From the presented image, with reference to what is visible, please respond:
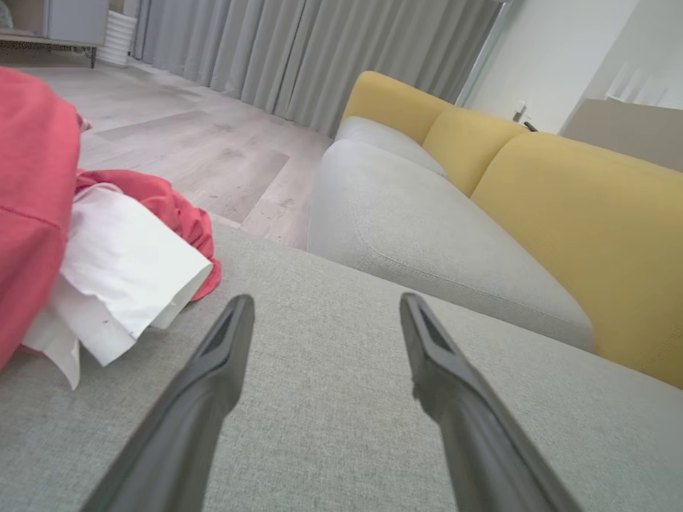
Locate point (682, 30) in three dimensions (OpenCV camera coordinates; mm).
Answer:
(1455, -963, 1564)

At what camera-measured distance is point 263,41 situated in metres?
3.26

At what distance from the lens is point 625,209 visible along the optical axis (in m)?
0.86

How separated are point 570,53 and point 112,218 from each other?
237.8 centimetres

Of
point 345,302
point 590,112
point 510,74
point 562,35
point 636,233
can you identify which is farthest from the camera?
point 510,74

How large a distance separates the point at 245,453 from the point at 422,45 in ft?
12.32

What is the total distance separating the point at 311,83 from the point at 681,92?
270.0 cm

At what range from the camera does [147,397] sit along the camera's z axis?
190 millimetres

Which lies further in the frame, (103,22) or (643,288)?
(103,22)

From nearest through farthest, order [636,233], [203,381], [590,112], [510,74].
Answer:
[203,381] → [636,233] → [590,112] → [510,74]

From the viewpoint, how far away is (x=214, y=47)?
10.771ft

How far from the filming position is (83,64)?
7.921 ft

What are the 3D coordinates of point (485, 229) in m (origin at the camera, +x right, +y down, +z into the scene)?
(0.369, -0.065, 0.948)

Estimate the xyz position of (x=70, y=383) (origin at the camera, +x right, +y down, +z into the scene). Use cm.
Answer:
(-14.3, 6.8, 17.9)

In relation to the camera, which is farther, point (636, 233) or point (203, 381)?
point (636, 233)

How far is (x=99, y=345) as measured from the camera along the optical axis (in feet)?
0.58

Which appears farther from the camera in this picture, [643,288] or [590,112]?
[590,112]

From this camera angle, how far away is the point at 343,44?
3.29 metres

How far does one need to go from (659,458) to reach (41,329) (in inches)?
19.62

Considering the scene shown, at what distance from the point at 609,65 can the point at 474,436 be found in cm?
213.4

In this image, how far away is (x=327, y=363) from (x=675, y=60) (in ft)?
7.18

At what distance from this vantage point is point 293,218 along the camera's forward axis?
148.1cm

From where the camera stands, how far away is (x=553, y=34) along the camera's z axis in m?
2.17
